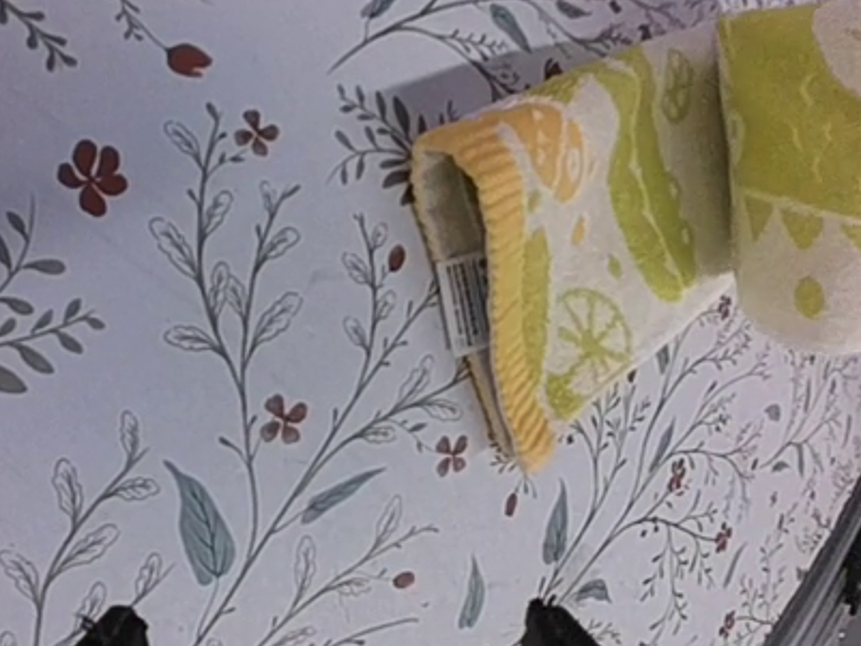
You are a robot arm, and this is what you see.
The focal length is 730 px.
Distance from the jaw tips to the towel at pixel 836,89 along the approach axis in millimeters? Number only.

129

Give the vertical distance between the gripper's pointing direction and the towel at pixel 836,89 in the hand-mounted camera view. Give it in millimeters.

up: 59

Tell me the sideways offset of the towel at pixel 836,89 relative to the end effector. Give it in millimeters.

right: 153

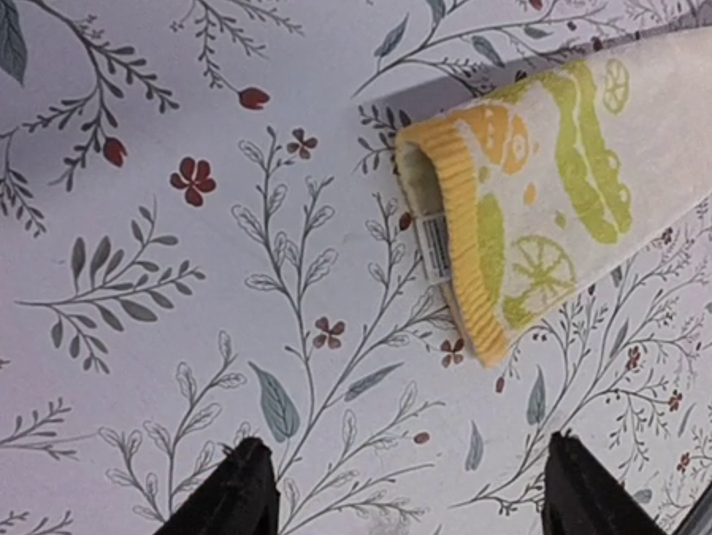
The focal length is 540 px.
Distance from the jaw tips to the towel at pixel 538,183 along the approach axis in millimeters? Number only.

178

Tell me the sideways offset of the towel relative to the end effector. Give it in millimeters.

right: 63

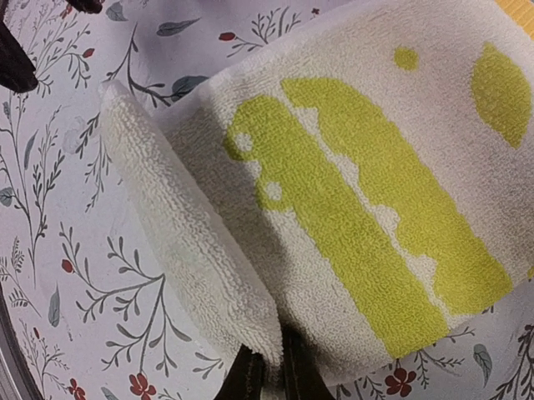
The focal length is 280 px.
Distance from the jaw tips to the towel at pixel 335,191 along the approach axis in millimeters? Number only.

23

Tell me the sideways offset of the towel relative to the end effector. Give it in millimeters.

right: 21

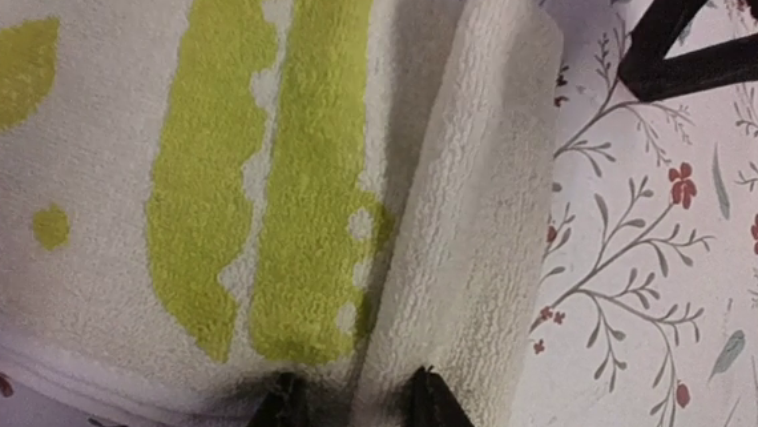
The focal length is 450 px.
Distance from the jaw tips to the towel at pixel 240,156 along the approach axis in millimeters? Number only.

25

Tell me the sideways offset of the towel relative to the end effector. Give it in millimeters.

left: 26

